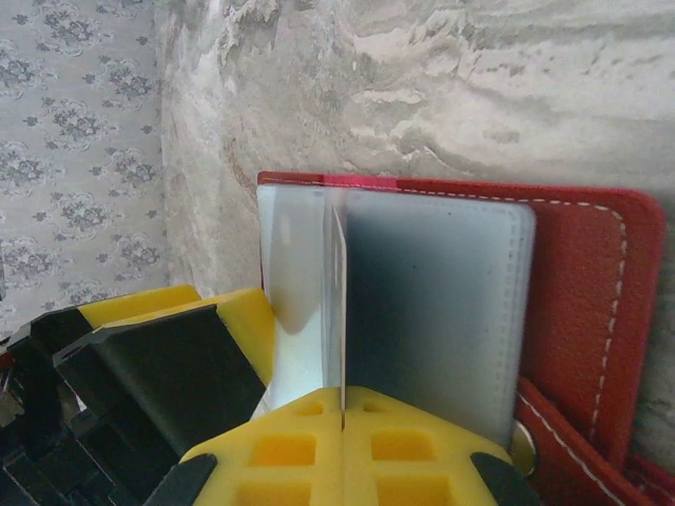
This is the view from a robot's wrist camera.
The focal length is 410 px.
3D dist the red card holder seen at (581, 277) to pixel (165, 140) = 51.7 cm
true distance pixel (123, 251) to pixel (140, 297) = 38.4 cm
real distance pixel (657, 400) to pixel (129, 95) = 62.8 cm
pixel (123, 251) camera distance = 56.8 cm
